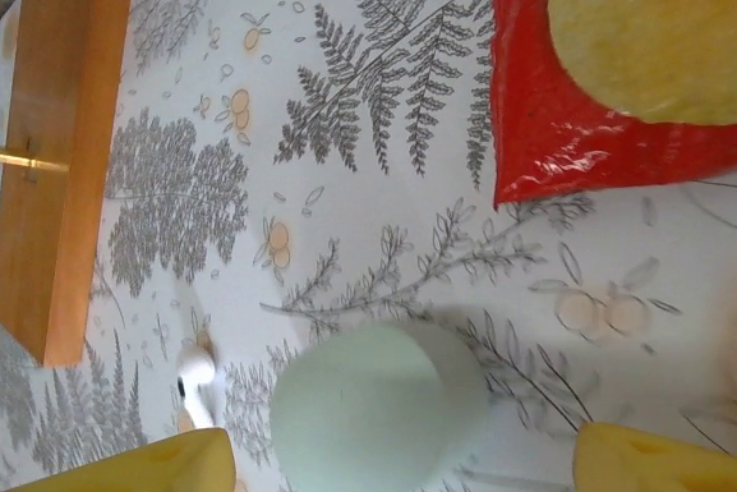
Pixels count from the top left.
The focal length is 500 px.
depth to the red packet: 94 mm.
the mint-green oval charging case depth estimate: 112 mm.
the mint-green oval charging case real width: 39 mm.
